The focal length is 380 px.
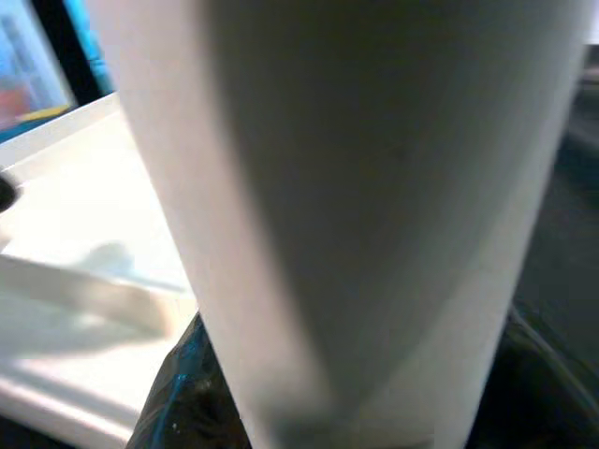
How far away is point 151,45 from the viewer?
0.039 m

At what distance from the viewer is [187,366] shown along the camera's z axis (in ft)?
0.204

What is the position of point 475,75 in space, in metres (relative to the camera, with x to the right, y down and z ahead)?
(0.018, -0.015, 0.039)

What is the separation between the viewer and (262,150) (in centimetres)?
4.2

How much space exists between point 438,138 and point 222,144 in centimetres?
2.4

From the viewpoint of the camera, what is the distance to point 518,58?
0.040m

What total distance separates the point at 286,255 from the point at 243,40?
24 mm

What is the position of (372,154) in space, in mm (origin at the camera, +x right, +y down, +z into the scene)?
(8, -7, 40)

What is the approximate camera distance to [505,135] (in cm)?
4.4

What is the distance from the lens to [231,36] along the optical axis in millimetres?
37

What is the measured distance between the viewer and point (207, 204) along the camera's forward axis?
47 mm

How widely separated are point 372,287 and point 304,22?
3.1cm

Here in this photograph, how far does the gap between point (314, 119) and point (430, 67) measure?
13 millimetres

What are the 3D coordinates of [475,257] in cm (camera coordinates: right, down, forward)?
(2.4, 0.5, 5.0)

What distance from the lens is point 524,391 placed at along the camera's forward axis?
0.059 metres

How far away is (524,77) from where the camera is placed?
42 mm
